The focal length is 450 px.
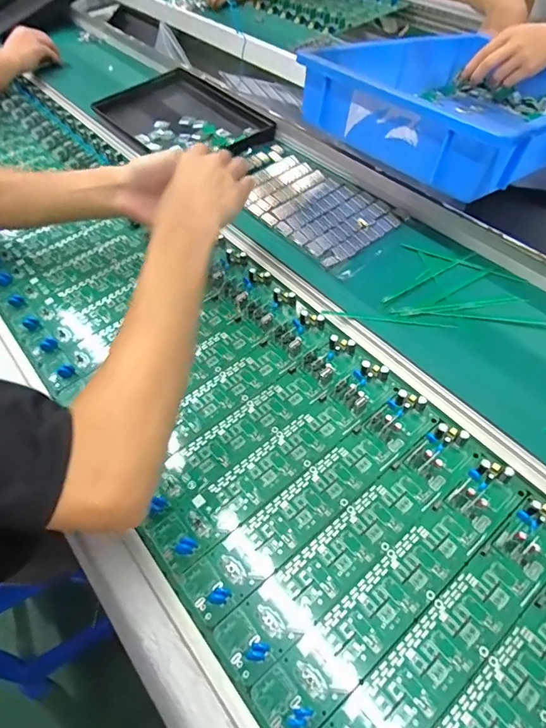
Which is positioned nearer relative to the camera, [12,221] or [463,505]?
[463,505]

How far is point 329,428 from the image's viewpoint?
0.442m

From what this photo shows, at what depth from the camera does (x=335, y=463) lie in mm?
420

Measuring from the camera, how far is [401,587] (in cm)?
35.6

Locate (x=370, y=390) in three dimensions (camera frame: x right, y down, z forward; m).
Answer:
(0.100, 0.028, 0.461)

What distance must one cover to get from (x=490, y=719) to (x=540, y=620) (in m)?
0.079

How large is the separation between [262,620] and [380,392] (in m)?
0.234

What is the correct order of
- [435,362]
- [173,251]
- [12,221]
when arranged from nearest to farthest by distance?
[173,251] < [435,362] < [12,221]

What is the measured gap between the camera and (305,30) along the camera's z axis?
1.019 meters

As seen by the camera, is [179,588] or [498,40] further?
[498,40]

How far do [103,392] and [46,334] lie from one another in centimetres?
28.5

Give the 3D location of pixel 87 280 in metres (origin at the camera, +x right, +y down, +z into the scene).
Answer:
(-0.243, -0.110, 0.588)

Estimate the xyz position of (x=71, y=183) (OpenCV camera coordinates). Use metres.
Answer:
(-0.224, -0.200, 0.497)

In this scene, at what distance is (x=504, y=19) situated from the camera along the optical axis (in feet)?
2.507

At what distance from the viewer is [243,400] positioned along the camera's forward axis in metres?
0.466

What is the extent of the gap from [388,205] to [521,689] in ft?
1.767

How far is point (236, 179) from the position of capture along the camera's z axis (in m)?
0.464

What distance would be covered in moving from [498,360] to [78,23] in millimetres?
1270

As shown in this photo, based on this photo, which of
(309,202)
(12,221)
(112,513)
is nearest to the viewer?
(112,513)

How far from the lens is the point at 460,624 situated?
34.0 centimetres

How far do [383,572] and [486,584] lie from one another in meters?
0.080

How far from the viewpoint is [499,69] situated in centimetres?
67.8
